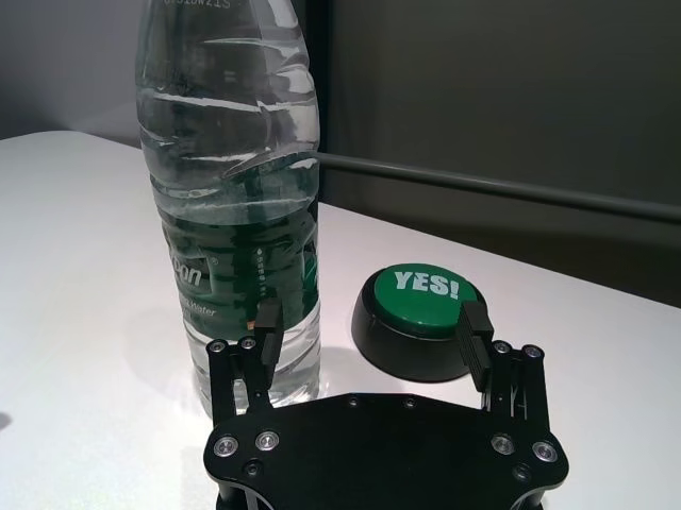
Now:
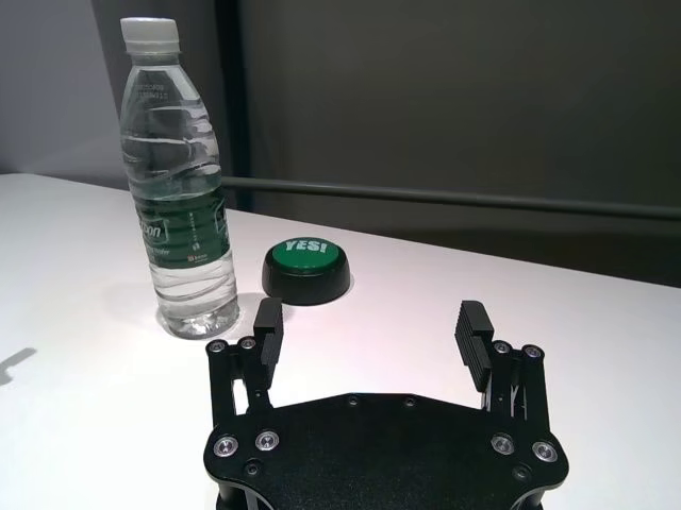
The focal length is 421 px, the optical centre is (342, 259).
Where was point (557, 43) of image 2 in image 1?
out of view
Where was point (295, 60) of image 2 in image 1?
out of view
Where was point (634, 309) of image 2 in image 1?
out of view
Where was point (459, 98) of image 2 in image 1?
[594, 30]
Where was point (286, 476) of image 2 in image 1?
on the gripper
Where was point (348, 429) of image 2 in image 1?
on the gripper
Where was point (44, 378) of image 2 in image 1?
out of view
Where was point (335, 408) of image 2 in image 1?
on the gripper
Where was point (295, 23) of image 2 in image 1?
out of view
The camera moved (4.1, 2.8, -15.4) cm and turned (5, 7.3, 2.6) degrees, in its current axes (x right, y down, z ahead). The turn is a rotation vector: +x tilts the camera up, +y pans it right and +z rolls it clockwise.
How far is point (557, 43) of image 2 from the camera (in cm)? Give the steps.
In image 1: out of view, so can't triangulate
Estimated depth ≈ 74.0 cm
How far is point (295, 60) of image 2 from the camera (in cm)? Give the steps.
In image 1: out of view, so can't triangulate
Estimated depth ≈ 87.8 cm
